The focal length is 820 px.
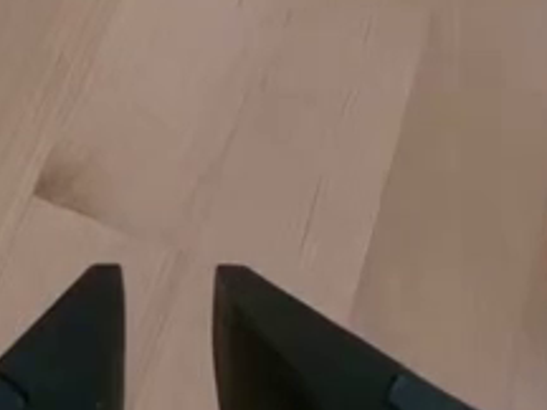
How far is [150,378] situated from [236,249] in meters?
0.044

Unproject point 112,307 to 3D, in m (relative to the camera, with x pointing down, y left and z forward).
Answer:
(0.011, 0.018, 0.090)

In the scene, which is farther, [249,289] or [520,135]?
[520,135]

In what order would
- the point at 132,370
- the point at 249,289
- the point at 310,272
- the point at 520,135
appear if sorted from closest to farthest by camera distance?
1. the point at 249,289
2. the point at 132,370
3. the point at 310,272
4. the point at 520,135

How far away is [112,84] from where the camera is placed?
243mm

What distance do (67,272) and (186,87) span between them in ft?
0.224

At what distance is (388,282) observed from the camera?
0.798 ft

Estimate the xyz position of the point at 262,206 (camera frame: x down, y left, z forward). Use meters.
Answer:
(0.000, 0.004, 0.242)

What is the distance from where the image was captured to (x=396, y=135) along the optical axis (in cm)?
26.1

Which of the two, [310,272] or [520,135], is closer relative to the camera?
[310,272]

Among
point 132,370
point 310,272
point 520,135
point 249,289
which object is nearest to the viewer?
point 249,289

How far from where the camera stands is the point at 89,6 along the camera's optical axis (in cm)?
25.1

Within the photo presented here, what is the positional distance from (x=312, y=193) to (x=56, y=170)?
0.075 m

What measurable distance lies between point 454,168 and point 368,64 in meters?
0.041

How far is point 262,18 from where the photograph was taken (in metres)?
0.264

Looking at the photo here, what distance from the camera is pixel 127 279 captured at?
0.735ft

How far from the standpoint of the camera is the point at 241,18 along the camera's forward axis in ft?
0.860

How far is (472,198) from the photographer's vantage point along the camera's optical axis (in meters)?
0.259

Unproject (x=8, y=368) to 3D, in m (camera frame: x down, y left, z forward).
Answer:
(0.015, 0.024, 0.072)

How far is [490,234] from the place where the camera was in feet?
0.842

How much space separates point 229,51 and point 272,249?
64 mm

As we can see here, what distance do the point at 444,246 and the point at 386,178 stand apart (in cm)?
2.5
